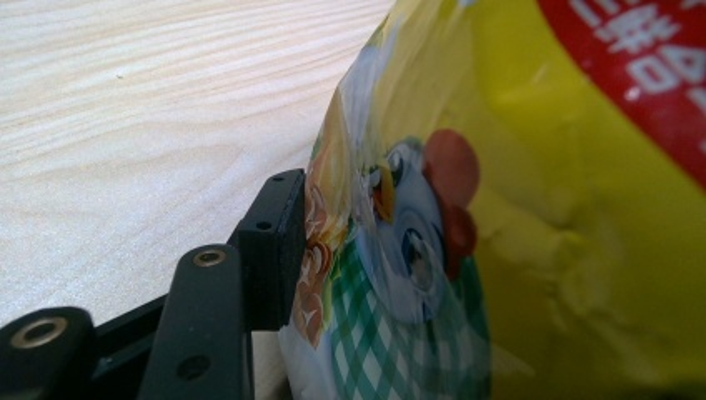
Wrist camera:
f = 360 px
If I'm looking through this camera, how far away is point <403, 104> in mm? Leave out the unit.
64
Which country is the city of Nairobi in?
Nairobi is in Kenya.
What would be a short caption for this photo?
Black gripper beside shiny yellow packaging
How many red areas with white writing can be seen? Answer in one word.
One
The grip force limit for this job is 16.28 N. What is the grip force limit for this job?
The grip force limit is 16.28 N.
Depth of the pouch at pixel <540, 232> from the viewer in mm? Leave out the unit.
42
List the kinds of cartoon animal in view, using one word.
Chicken
